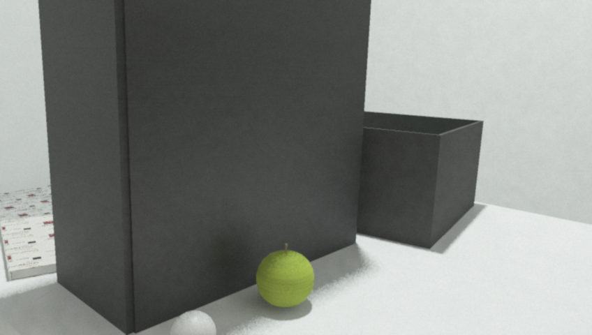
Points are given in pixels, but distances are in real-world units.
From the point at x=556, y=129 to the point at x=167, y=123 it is 264.5 cm.
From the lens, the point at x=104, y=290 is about 47.7 cm away.
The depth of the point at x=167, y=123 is 44.8 cm.
